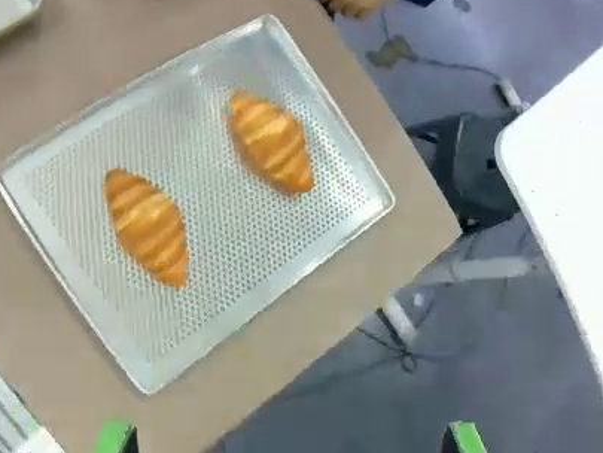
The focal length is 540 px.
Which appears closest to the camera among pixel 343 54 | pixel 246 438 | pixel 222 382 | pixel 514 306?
pixel 222 382

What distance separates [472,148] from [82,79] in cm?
108.0

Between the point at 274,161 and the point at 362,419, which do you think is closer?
the point at 274,161

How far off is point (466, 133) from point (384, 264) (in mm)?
821

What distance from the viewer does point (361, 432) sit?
162.6cm

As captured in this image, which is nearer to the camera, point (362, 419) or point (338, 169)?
point (338, 169)

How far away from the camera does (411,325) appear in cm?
173.0

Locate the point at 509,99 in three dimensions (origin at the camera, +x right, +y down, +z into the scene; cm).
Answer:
(82.7, -51.8, 200.8)

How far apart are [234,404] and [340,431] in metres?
1.100

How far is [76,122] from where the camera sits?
574 millimetres

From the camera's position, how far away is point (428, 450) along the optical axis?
1716mm

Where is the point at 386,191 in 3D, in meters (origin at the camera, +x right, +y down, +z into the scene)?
(0.112, -0.047, 0.710)

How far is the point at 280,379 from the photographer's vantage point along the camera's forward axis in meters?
0.631

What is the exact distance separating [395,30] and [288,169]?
1470 mm

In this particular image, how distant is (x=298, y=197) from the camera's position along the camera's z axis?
0.669 m

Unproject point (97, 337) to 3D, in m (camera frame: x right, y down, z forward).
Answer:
(-0.225, 0.119, 0.555)

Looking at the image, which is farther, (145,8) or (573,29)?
(573,29)

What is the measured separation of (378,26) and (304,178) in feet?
4.698

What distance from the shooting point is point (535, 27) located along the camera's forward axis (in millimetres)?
2226

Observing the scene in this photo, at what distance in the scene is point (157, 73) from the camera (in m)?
0.613

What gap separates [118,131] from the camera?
594 mm

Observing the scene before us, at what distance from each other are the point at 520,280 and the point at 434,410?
0.609 m

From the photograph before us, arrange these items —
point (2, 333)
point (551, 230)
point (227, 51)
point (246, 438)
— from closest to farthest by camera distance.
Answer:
point (2, 333) → point (227, 51) → point (551, 230) → point (246, 438)
